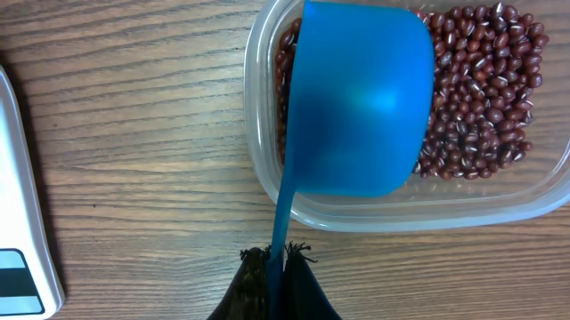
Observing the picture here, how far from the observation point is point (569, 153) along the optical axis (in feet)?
0.68

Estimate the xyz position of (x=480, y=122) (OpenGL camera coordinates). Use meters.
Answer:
(0.110, 0.020, -0.159)

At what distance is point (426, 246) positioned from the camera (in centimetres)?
22.0

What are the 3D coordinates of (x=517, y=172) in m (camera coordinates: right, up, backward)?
(0.173, -0.010, -0.210)

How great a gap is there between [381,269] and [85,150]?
22.9 centimetres

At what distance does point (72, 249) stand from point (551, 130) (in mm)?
354

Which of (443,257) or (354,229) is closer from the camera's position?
(354,229)

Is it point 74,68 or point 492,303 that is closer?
point 74,68

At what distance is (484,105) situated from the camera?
0.16 meters

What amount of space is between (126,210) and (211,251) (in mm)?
66

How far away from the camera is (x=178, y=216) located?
8.07 inches

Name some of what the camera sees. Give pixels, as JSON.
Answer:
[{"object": "scoop", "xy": [362, 98]}, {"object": "tub", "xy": [402, 213]}]

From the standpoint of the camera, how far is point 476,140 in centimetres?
15.8

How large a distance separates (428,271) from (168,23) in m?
0.26

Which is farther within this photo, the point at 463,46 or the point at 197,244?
the point at 197,244

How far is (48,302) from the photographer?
197mm

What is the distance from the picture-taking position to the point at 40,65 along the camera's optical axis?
0.18m

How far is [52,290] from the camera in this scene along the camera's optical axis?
0.648 ft
